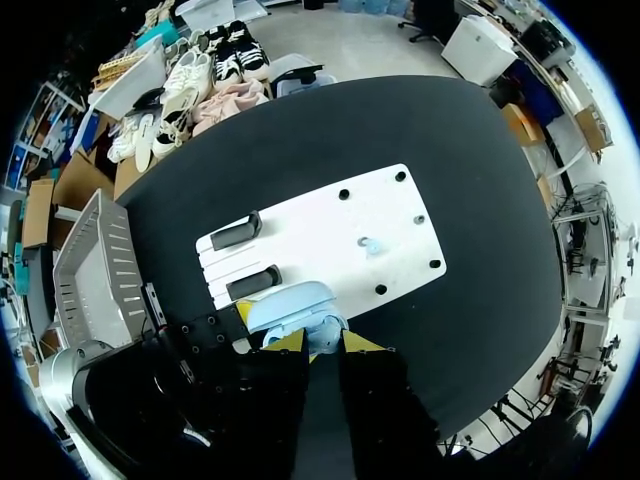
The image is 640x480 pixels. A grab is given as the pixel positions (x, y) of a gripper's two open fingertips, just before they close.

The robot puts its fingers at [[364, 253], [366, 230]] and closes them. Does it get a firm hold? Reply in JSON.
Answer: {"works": true}

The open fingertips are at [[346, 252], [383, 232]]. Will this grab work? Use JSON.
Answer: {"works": false, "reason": "slips"}

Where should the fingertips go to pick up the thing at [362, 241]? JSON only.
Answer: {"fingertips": [[364, 255], [368, 229]]}

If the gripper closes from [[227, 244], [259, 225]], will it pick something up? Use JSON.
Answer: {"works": false, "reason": "too_narrow"}

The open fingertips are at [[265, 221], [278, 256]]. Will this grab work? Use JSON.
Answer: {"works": false, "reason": "finger_hits_object"}

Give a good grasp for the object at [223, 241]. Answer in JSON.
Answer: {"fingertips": [[236, 218], [247, 251]]}

